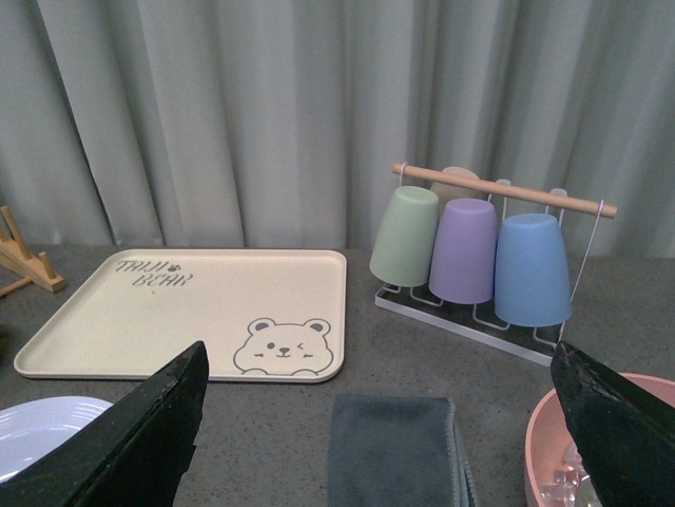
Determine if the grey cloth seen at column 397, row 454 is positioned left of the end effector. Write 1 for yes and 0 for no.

0

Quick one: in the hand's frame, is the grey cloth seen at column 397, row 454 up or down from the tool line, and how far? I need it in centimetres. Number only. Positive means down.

26.5

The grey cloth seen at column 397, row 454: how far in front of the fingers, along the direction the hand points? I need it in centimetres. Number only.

15.8

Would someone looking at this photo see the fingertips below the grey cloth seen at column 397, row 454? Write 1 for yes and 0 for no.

0

